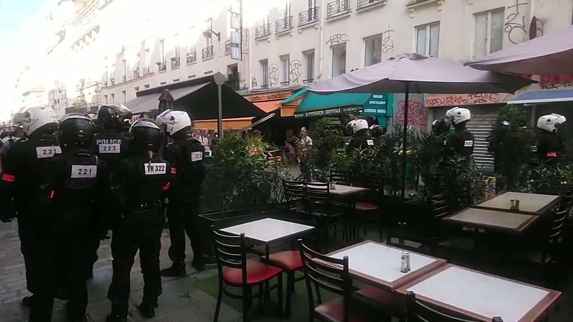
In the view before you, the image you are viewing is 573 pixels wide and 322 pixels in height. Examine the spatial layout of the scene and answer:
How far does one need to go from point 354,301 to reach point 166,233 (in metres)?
4.44

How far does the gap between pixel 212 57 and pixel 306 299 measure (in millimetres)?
18466

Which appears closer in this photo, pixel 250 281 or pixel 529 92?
pixel 250 281

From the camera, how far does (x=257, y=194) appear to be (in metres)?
5.53

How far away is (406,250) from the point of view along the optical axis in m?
3.20

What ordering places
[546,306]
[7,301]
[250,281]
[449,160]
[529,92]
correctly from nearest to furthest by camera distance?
[546,306]
[250,281]
[7,301]
[449,160]
[529,92]

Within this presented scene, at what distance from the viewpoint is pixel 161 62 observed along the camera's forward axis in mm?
25218

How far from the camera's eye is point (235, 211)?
17.3 ft

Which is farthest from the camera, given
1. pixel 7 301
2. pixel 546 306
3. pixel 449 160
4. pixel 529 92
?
pixel 529 92

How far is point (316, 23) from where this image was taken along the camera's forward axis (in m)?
15.7

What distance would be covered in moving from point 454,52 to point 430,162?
747 centimetres

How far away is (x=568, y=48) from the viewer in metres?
2.92

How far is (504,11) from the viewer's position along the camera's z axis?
10.9 m

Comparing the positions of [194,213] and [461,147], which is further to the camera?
[461,147]

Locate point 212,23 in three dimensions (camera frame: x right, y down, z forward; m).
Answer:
(-3.91, -7.33, 20.48)

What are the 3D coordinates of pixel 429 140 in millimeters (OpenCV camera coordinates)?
(2174, -311, 5861)

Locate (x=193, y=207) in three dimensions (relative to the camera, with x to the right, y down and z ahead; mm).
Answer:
(-1157, 574, 4826)

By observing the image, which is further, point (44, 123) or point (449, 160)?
point (449, 160)

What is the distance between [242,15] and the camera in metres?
18.8

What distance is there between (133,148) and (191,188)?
1.27 metres

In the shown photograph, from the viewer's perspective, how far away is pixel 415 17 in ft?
41.7

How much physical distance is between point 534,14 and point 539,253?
8181 mm

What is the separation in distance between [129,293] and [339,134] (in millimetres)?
4504
